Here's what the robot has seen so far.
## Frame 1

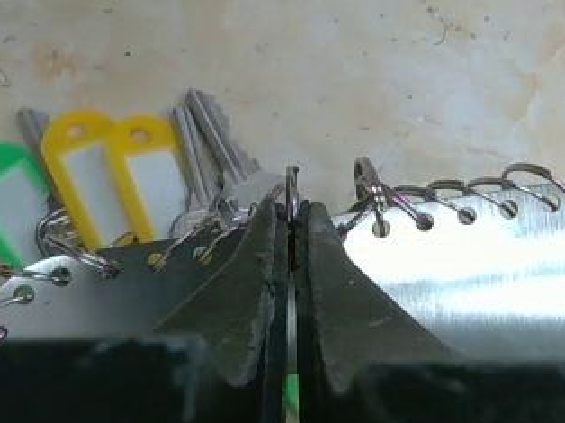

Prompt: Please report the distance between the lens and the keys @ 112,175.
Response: 0.193 meters

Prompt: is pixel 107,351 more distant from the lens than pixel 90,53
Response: nope

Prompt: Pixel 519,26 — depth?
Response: 0.217 meters

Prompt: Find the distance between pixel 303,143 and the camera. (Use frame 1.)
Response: 0.201 meters

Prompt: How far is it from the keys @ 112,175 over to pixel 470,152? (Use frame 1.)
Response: 0.102 meters

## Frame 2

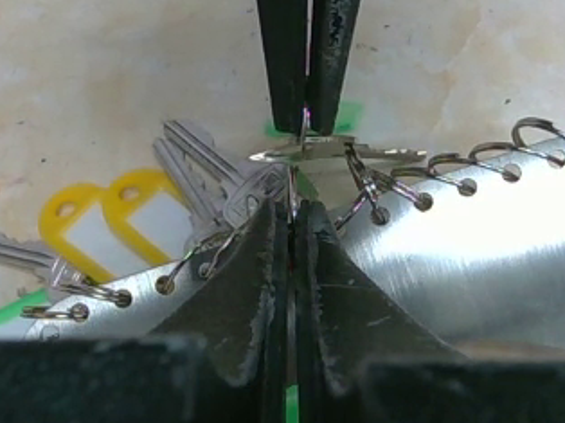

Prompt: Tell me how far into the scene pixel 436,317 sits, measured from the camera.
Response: 0.152 meters

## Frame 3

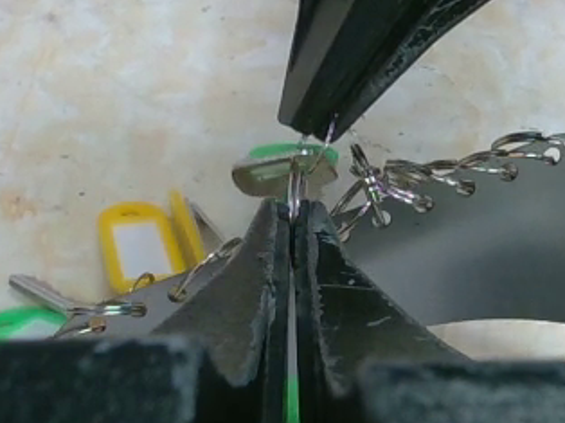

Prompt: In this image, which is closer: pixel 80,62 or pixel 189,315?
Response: pixel 189,315

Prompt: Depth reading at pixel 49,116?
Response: 0.254 meters

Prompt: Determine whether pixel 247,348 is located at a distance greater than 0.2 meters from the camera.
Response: nope

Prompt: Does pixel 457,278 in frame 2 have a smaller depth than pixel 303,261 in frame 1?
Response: nope

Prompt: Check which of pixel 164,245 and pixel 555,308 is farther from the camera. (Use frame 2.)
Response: pixel 164,245

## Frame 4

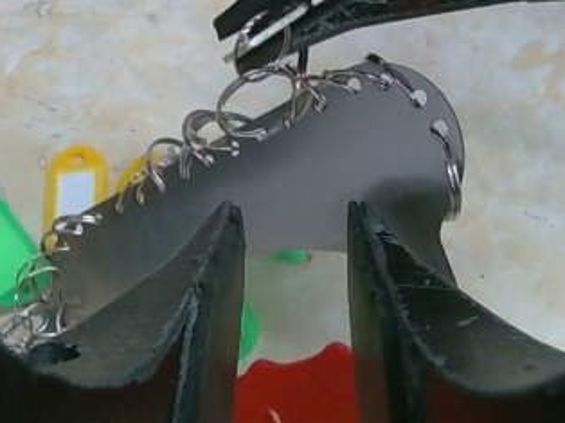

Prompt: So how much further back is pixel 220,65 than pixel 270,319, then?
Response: 0.058 meters

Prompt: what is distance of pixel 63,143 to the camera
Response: 0.279 meters

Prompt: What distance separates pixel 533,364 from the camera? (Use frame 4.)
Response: 0.072 meters

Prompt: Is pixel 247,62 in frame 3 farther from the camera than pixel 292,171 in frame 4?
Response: yep

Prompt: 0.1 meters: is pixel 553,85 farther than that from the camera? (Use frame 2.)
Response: yep

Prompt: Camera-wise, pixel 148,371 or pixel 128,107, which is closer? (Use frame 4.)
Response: pixel 148,371

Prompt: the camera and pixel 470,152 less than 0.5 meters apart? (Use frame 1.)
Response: yep

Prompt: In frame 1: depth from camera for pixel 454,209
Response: 0.153 meters

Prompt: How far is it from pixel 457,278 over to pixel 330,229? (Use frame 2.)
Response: 0.038 meters

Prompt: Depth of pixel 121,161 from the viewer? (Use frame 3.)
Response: 0.246 meters

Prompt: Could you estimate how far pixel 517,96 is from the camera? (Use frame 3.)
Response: 0.256 meters

